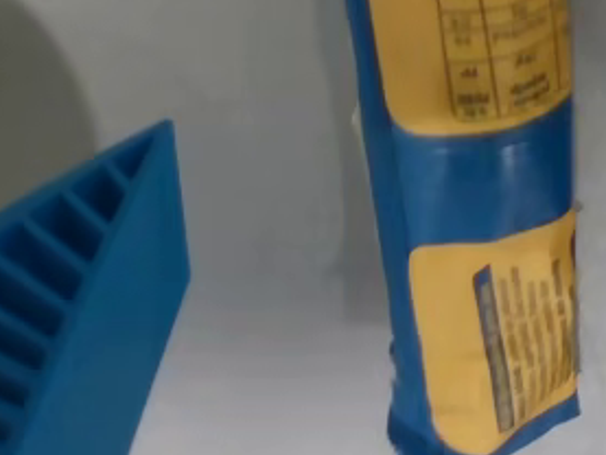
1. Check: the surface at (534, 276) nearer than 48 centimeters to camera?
Yes
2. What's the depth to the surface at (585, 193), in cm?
25.9 centimeters
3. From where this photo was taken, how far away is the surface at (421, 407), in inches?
10.1 inches
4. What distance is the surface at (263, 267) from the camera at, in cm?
27.4 centimeters
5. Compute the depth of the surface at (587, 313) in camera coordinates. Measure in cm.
27.3 centimeters
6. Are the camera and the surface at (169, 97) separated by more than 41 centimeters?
No
